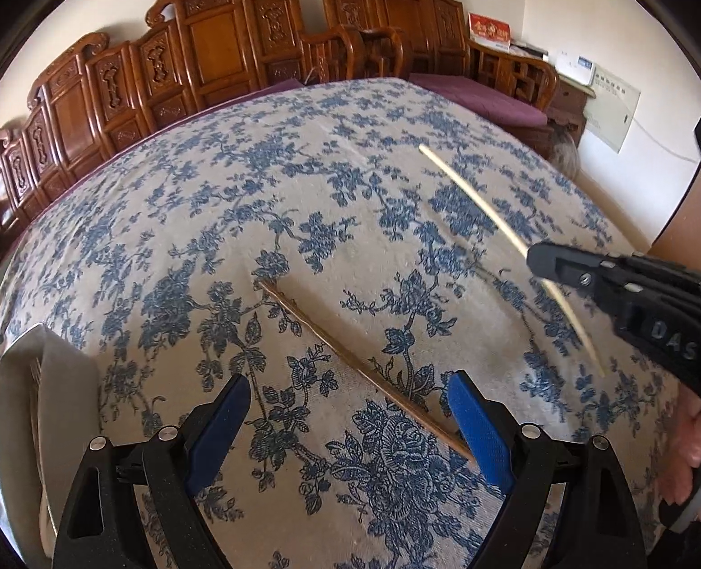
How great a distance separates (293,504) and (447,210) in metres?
0.216

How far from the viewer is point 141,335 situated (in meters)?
0.147

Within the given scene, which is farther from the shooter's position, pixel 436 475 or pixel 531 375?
pixel 531 375

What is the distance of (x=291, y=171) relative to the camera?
239 mm

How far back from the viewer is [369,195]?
0.702ft

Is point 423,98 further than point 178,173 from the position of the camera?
Yes

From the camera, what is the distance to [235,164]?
264 millimetres

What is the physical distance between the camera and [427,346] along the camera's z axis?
0.455 feet

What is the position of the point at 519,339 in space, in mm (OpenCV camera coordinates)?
(98, 30, 137)

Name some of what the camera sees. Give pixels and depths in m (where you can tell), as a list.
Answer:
- pale chopstick (481,201)
- darker brown chopstick (350,359): 0.136 m
- white container (57,400)

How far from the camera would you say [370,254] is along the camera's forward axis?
0.581ft

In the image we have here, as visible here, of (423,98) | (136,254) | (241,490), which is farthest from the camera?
(423,98)

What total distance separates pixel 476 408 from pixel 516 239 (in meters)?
0.151

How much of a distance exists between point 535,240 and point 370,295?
5.69 inches

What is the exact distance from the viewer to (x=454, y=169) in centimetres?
23.9

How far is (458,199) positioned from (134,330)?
269 millimetres

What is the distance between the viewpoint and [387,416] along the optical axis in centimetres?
11.9

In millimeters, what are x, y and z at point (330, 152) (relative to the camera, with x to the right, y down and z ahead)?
(-21, -136, 261)
